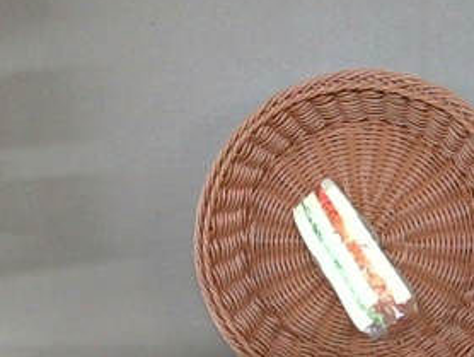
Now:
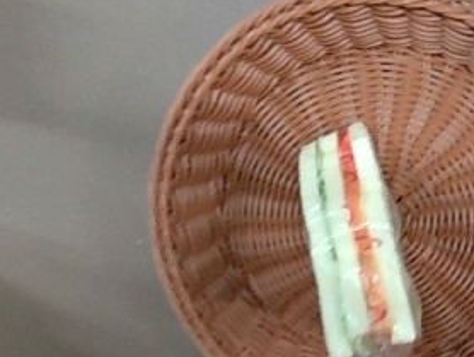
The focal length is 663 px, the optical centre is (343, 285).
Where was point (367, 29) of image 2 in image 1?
[312, 117]
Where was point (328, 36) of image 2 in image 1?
[287, 130]
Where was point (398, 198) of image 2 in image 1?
[371, 222]
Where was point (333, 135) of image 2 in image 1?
[311, 194]
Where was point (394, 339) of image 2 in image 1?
[397, 300]
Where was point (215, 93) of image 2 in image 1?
[223, 190]
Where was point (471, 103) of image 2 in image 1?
[398, 143]
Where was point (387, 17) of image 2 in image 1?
[323, 104]
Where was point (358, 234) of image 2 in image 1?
[350, 245]
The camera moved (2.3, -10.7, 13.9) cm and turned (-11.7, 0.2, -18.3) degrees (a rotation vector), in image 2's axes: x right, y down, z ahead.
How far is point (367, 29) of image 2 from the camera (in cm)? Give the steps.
Same point in image 1: (312, 117)
Lens distortion: small
Without the rotation = (312, 117) rotated by (11.7, -0.2, 18.3) degrees = (388, -37)
Shift in y = -37 − 29 = -66 px
Pixels from centre = -37 − 285 = -322 px
Depth = (focal length × move down − pixels from centre × move ahead) ÷ shift = (663 × (-10.7) − (-322) × 13.9) ÷ (-66) = (-7094.1 − (-4475.8)) ÷ (-66) = -2618.3 ÷ (-66) = 39.7 cm
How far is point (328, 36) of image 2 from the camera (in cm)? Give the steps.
Same point in image 1: (287, 130)
Lens distortion: small
Without the rotation = (287, 130) rotated by (11.7, -0.2, 18.3) degrees = (358, -31)
Shift in y = -31 − 36 = -67 px
Pixels from centre = -31 − 285 = -316 px
Depth = (focal length × move down − pixels from centre × move ahead) ÷ shift = (663 × (-10.7) − (-316) × 13.9) ÷ (-67) = (-7094.1 − (-4392.4)) ÷ (-67) = -2701.7 ÷ (-67) = 40.3 cm
